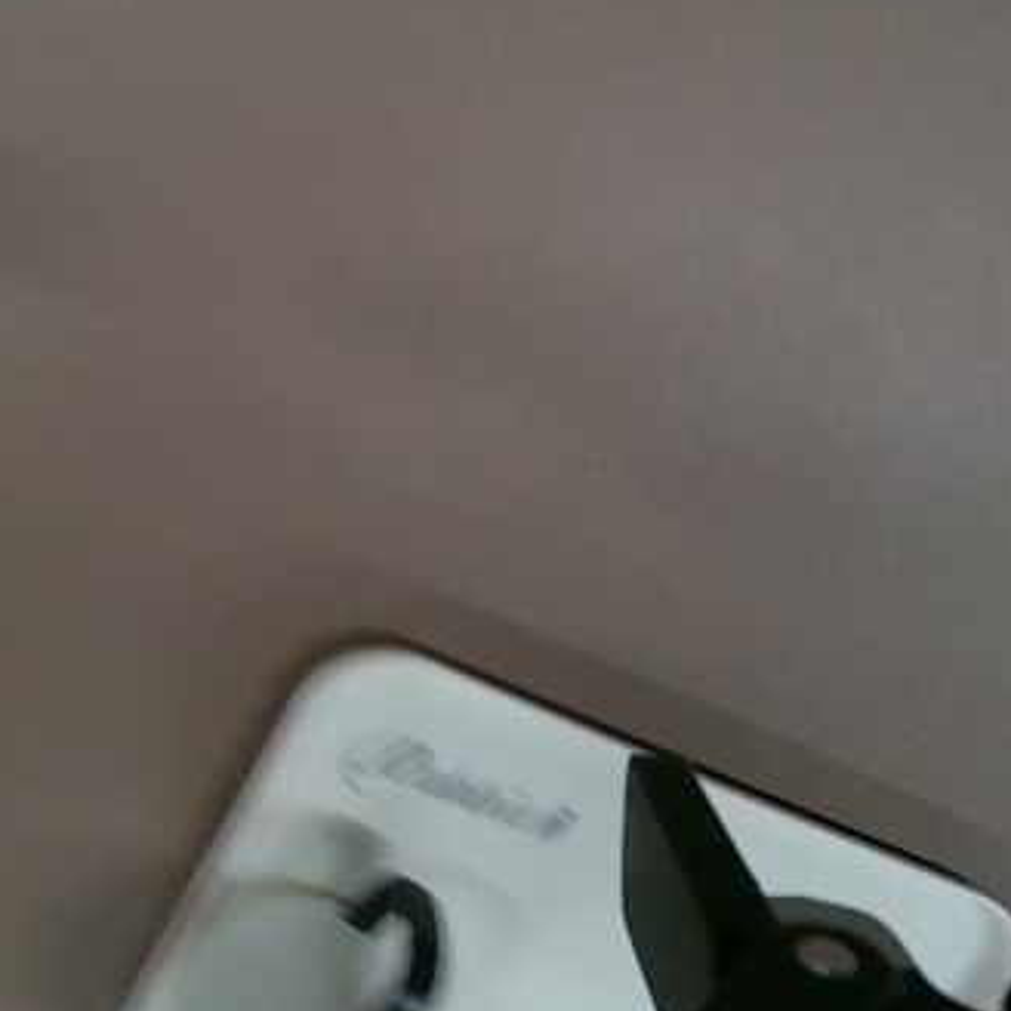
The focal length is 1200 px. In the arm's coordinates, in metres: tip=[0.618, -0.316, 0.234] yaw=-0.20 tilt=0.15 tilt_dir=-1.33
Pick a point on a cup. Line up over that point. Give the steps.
Cup: pixel (306, 994)
Where the gripper would land: (268, 397)
Offset right in the image ≈ 0.006 m
Offset up in the image ≈ -0.187 m
Image right, in the arm's axes = (cos(yaw), sin(yaw)) = (cos(-0.20), sin(-0.20)) = (0.980, -0.199)
Image up, in the arm's axes = (-sin(yaw), cos(yaw)) = (0.199, 0.980)
Move = offset right * image right + offset up * image up = 0.006 * (0.980, -0.199) + (-0.187) * (0.199, 0.980) = (-0.031, -0.184) m
New position = tip + move = (0.618, -0.316) + (-0.031, -0.184) = (0.587, -0.500) m
Distance to move = sqrt((-0.031)^2 + (-0.184)^2) = 0.187 m
Lined up before the move (within 0.02 m)? 0.187 >= 0.02, so no
